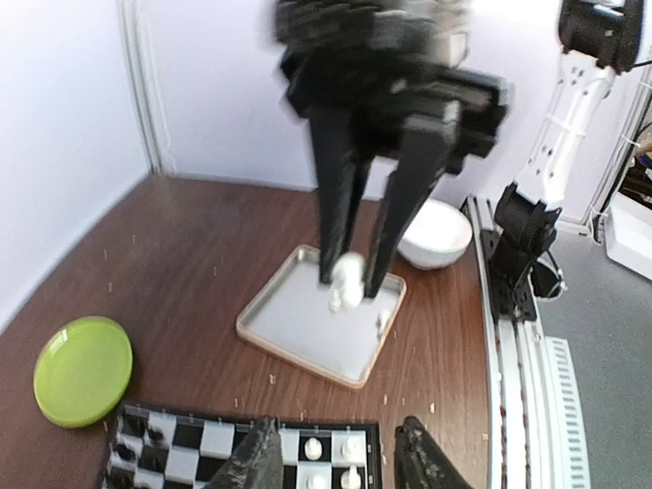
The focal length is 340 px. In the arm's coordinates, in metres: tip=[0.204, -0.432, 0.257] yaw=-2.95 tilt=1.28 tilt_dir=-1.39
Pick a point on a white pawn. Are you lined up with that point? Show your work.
White pawn: at (347, 476)
Where the gripper would land, going straight down: below the image
Error right in the image ≈ 0.016 m
Error up in the image ≈ 0.037 m
Image right, in the arm's axes = (cos(yaw), sin(yaw)) = (cos(-2.95), sin(-2.95)) = (-0.982, -0.190)
Image up, in the arm's axes = (-sin(yaw), cos(yaw)) = (0.190, -0.982)
Move = error right · image right + error up · image up = 0.016 · (-0.982, -0.190) + 0.037 · (0.190, -0.982) = (-0.009, -0.039) m
Target = tip + move = (0.204, -0.432) + (-0.009, -0.039) = (0.195, -0.471) m
Length of the move = √((-0.009)² + (-0.039)²) = 0.040 m
Lined up (within 0.02 m)? 0.040 ≥ 0.02, so no
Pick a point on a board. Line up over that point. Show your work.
Board: at (196, 443)
Where the gripper would land, going straight down: below the image
Error right in the image ≈ -0.132 m
Error up in the image ≈ 0.057 m
Image right, in the arm's axes = (cos(yaw), sin(yaw)) = (cos(-2.95), sin(-2.95)) = (-0.982, -0.190)
Image up, in the arm's axes = (-sin(yaw), cos(yaw)) = (0.190, -0.982)
Move = error right · image right + error up · image up = -0.132 · (-0.982, -0.190) + 0.057 · (0.190, -0.982) = (0.140, -0.031) m
Target = tip + move = (0.204, -0.432) + (0.140, -0.031) = (0.344, -0.463) m
Length of the move = √(0.140² + (-0.031)²) = 0.143 m
Lined up already (within 0.02 m)? 0.143 ≥ 0.02, so no
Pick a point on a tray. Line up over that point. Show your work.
Tray: at (288, 320)
Where the gripper would land, going straight down: below the image
Error right in the image ≈ -0.055 m
Error up in the image ≈ 0.230 m
Image right, in the arm's axes = (cos(yaw), sin(yaw)) = (cos(-2.95), sin(-2.95)) = (-0.982, -0.190)
Image up, in the arm's axes = (-sin(yaw), cos(yaw)) = (0.190, -0.982)
Move = error right · image right + error up · image up = -0.055 · (-0.982, -0.190) + 0.230 · (0.190, -0.982) = (0.098, -0.215) m
Target = tip + move = (0.204, -0.432) + (0.098, -0.215) = (0.302, -0.647) m
Length of the move = √(0.098² + (-0.215)²) = 0.236 m
Lined up already (within 0.02 m)? 0.236 ≥ 0.02, so no
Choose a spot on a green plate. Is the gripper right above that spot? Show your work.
Green plate: at (83, 372)
Where the gripper would land, going straight down: below the image
Error right in the image ≈ -0.310 m
Error up in the image ≈ 0.116 m
Image right, in the arm's axes = (cos(yaw), sin(yaw)) = (cos(-2.95), sin(-2.95)) = (-0.982, -0.190)
Image up, in the arm's axes = (-sin(yaw), cos(yaw)) = (0.190, -0.982)
Move = error right · image right + error up · image up = -0.310 · (-0.982, -0.190) + 0.116 · (0.190, -0.982) = (0.326, -0.055) m
Target = tip + move = (0.204, -0.432) + (0.326, -0.055) = (0.530, -0.487) m
Length of the move = √(0.326² + (-0.055)²) = 0.331 m
Lined up (within 0.02 m)? 0.331 ≥ 0.02, so no
